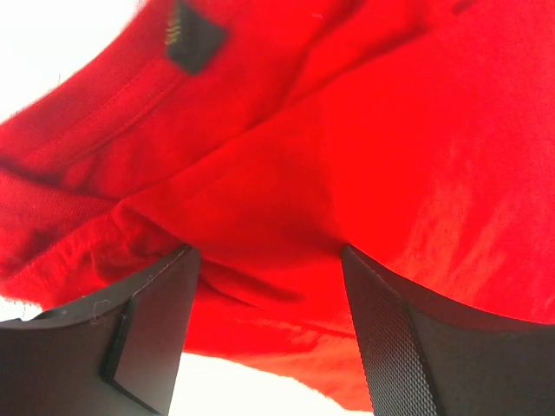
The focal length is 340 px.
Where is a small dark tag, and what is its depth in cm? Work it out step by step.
Position in the image: (193, 39)
Edges: (173, 61), (203, 17)
Size in pixels = √((203 − 173)² + (61 − 17)²) = 53 px
Physical size ≈ 1.6 cm
Depth = focal length × physical size / size in pixels = 340 × 1.6 / 53 = 10.3 cm
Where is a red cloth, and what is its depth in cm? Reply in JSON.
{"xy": [386, 126], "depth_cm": 12.2}
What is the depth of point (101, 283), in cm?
13.5
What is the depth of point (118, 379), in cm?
7.5
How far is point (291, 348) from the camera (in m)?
0.17
